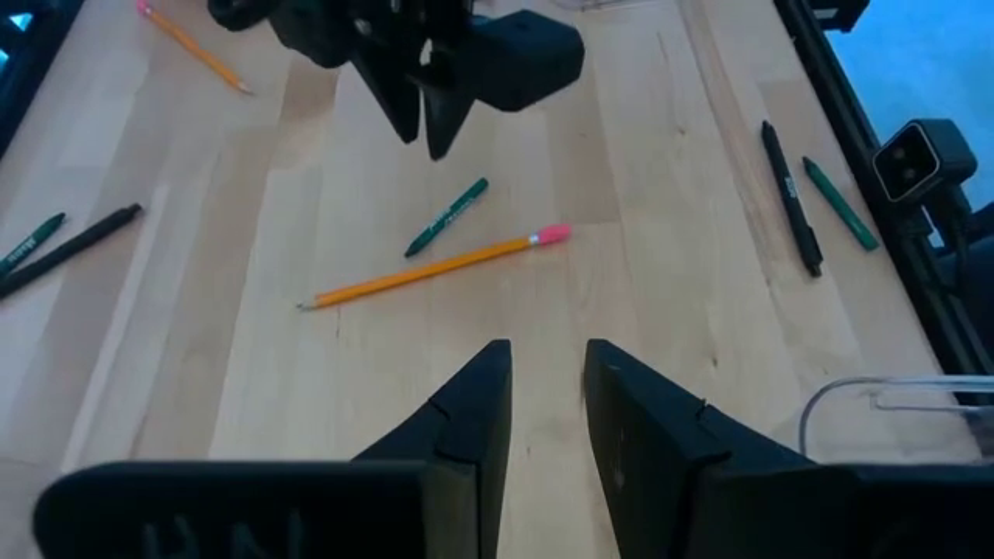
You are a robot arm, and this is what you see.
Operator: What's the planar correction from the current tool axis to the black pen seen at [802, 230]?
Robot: 20.9 cm to the right and 3.2 cm down
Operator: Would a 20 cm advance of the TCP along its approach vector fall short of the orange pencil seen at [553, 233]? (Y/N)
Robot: Y
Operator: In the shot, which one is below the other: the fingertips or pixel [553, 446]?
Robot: Pixel [553, 446]
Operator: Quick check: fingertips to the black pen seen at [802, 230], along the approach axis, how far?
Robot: Approximately 26.2 cm
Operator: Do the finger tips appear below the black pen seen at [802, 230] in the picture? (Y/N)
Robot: Y
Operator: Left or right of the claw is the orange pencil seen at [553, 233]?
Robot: Right
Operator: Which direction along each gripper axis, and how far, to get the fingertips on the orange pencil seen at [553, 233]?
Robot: 2.7 cm to the right, 3.6 cm down and 26.7 cm forward
